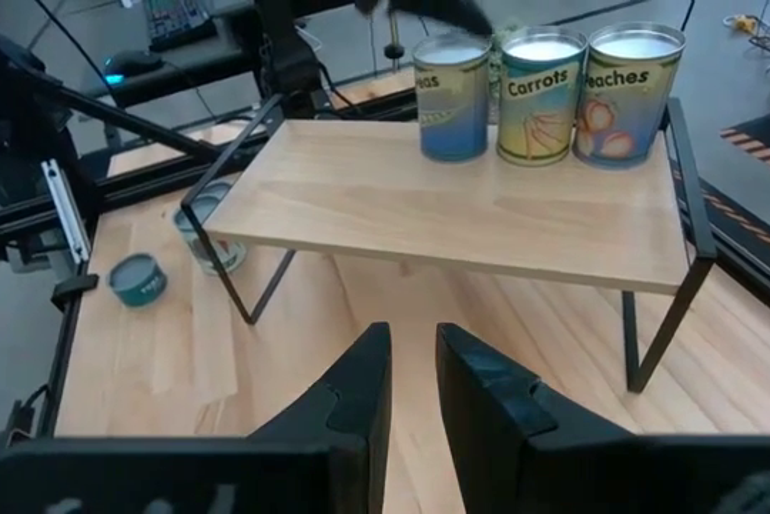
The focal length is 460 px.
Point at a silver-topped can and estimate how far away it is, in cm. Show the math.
Pixel: (452, 54)
Endpoints: (417, 96), (486, 96)
Apparent size = 486 - 417 = 69 px
True size ≈ 6.3 cm
Distance = focal length × true size / apparent size = 460 × 6.3 / 69 = 42.0 cm
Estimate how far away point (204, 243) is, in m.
0.442
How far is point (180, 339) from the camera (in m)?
0.534
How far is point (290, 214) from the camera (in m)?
0.428
